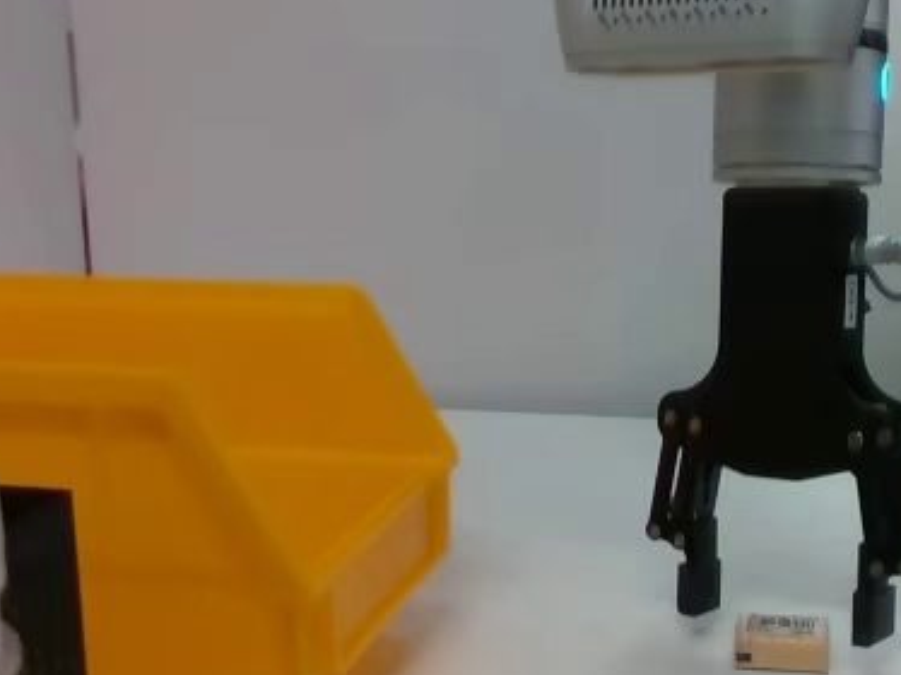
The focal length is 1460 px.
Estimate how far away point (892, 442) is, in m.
0.452
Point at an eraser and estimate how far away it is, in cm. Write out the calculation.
Location: (781, 640)
Endpoints: (736, 640), (830, 645)
Apparent size = √((830 - 736)² + (645 - 640)²) = 94 px
Actual size ≈ 3.1 cm
Depth = focal length · actual size / apparent size = 1460 · 3.1 / 94 = 48.1 cm
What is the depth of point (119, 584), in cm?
40.9
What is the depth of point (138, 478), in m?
0.398
